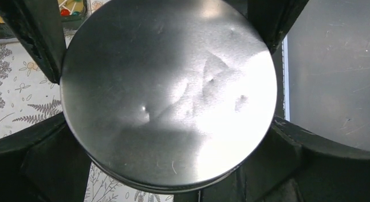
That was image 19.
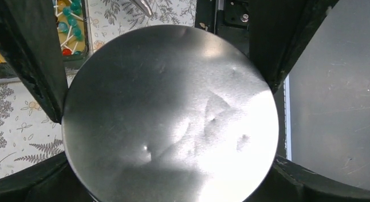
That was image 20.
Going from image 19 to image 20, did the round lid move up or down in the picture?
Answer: Down
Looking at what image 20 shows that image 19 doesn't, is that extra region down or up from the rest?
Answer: Up
